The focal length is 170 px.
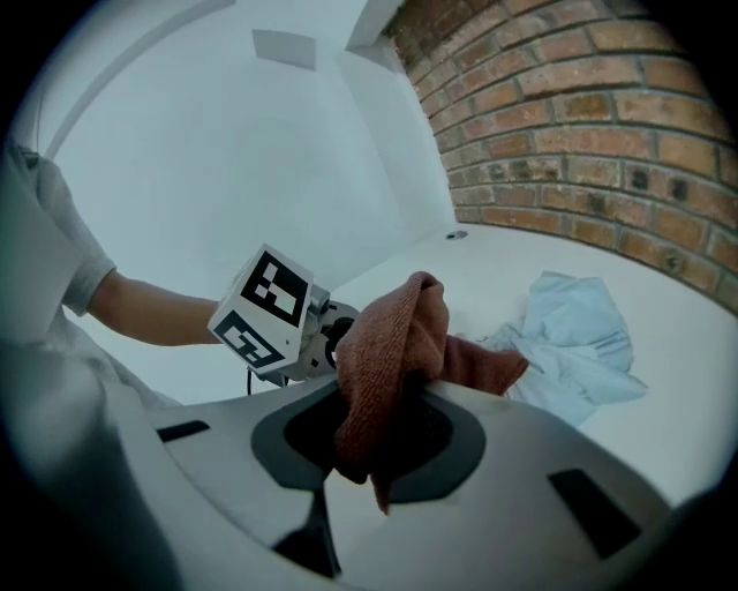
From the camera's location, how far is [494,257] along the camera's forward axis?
334mm

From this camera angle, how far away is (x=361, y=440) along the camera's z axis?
7.2 cm

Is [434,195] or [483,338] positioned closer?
[483,338]

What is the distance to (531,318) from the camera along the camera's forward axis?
0.185 metres

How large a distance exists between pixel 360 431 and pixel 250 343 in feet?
0.330

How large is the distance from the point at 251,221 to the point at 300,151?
24.0 cm

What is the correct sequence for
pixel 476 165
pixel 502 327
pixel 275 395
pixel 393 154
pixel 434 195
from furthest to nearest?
pixel 434 195
pixel 393 154
pixel 476 165
pixel 502 327
pixel 275 395

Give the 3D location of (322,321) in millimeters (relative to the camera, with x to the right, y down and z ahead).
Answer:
(-54, 33, 198)

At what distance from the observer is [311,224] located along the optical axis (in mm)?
475

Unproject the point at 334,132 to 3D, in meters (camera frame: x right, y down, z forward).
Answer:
(-0.096, -0.454, 0.390)

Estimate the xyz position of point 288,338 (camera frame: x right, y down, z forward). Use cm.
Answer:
(-6.2, 3.6, 12.7)

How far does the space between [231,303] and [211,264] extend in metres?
0.530

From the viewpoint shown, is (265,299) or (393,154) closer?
(265,299)

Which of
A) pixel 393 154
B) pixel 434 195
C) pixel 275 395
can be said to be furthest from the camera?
pixel 434 195

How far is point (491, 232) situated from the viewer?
428 mm

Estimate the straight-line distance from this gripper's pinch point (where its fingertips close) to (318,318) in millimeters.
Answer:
93

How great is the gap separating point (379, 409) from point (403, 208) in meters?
0.563

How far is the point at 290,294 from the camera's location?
5.74 inches

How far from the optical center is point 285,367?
0.140 meters

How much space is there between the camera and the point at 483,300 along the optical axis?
0.256 m

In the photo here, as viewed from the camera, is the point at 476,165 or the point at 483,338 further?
the point at 476,165

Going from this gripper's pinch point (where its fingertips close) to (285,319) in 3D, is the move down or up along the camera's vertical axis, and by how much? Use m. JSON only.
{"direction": "up", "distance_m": 0.032}

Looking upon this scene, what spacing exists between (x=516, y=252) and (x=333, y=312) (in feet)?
1.306

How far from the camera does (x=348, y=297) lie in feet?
1.463

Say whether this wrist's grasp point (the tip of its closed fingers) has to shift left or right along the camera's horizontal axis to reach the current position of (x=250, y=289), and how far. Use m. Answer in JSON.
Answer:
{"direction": "left", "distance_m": 0.080}

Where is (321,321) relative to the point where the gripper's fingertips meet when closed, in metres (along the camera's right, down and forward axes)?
(-0.048, -0.020, 0.089)

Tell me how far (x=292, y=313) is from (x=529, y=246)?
0.476m
